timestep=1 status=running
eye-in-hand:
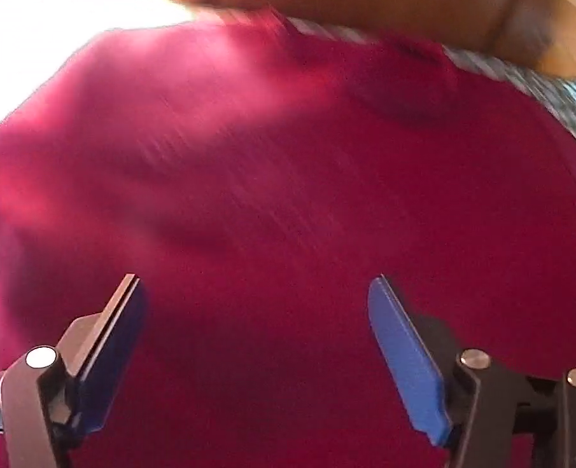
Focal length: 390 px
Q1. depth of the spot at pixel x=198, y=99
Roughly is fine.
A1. 213 mm.

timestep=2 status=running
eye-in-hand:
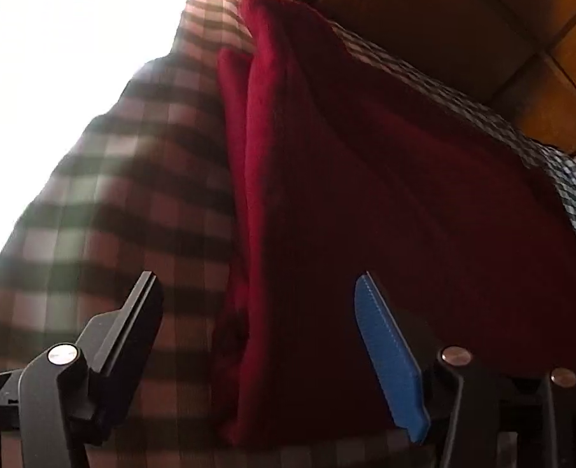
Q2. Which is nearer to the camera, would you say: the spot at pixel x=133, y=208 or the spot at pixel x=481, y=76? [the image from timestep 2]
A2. The spot at pixel x=133, y=208.

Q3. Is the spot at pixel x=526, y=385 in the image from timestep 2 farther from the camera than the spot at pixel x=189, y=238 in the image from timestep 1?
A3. No.

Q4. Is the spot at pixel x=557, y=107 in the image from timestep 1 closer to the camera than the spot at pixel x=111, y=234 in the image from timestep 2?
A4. No.

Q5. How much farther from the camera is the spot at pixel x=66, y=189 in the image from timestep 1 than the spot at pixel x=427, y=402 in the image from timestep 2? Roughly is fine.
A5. 86 mm.

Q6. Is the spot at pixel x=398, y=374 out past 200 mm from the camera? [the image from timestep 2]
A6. No.

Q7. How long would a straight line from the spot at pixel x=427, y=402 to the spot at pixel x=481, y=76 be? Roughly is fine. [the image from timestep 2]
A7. 727 mm.

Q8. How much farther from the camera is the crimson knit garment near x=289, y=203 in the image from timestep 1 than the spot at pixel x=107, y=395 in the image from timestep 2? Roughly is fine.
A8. 127 mm.

